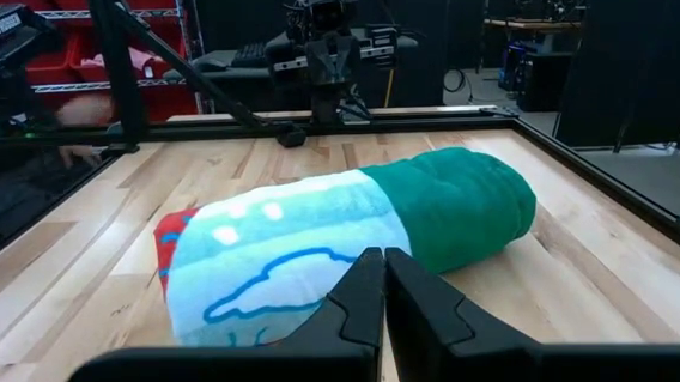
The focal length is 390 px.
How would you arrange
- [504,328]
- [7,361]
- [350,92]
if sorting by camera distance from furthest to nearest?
[350,92], [7,361], [504,328]

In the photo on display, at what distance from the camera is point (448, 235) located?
0.305 m

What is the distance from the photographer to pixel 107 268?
37.1cm

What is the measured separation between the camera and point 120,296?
0.340m

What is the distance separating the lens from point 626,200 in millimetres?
460

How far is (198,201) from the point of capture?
1.604 ft

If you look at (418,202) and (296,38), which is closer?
(418,202)

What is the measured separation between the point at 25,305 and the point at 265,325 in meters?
0.269

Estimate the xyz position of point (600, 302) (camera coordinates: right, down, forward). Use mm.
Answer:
(224, 96, 322)

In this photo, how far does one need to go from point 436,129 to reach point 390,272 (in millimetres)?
680

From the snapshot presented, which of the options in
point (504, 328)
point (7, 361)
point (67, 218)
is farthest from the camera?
point (67, 218)

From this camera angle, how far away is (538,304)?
320mm

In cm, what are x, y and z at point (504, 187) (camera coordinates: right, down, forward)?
(14.5, -0.3, 33.8)

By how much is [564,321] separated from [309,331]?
1.040 feet

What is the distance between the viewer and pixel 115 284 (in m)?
0.353

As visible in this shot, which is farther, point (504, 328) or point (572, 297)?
point (572, 297)

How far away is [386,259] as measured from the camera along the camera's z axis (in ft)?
0.315

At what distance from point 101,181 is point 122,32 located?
0.801 ft

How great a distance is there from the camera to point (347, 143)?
675mm

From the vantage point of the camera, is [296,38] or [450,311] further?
[296,38]

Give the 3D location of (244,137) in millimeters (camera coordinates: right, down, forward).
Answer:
(-166, -94, 690)

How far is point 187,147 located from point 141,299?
0.357 metres

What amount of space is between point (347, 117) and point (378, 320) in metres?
0.690
